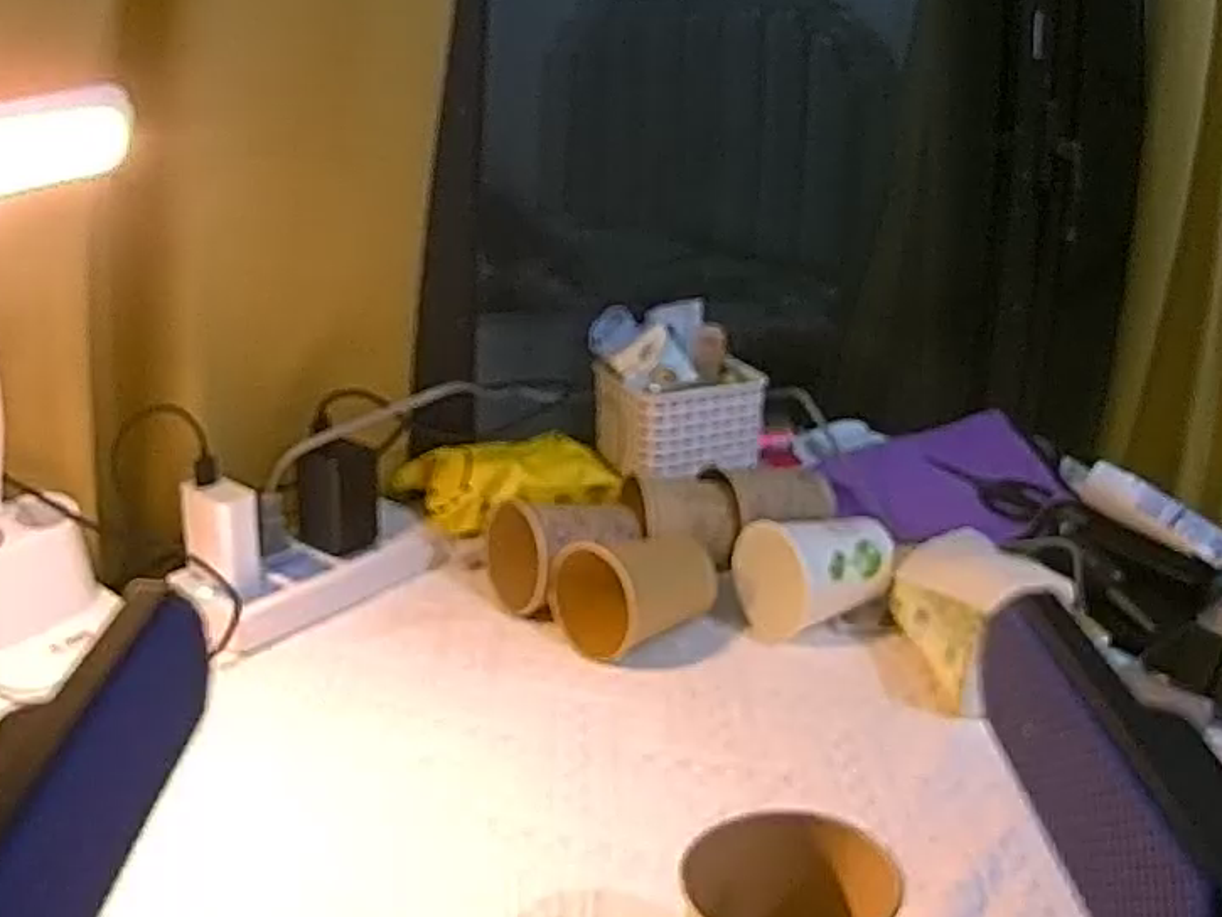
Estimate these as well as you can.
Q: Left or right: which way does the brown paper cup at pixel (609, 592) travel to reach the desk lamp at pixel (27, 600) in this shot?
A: left
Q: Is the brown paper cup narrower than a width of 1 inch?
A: no
